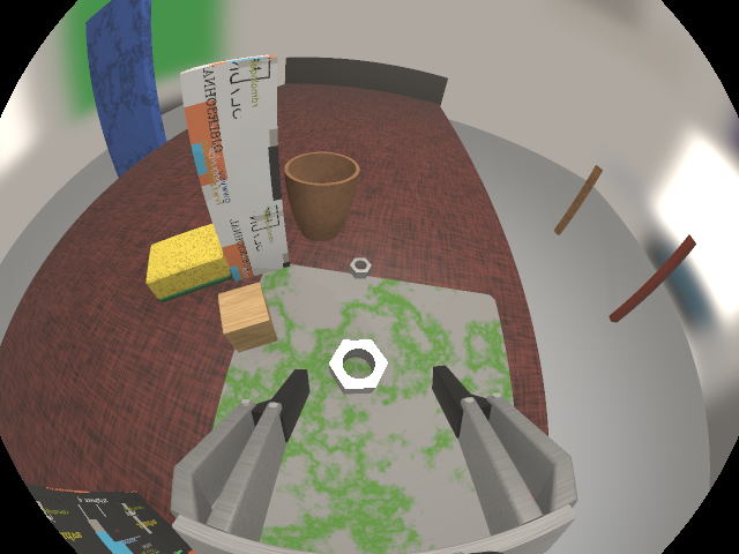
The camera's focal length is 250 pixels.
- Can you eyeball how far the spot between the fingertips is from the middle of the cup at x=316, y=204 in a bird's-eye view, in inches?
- 7.7 inches
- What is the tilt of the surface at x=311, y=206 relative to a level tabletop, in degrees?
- 85 degrees
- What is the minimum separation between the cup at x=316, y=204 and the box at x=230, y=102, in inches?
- 0.5 inches
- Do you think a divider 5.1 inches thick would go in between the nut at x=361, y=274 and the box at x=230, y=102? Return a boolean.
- False
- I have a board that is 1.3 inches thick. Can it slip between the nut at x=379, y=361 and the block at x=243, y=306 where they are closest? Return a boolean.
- True
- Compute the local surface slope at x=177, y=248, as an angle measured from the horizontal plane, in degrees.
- 0 degrees
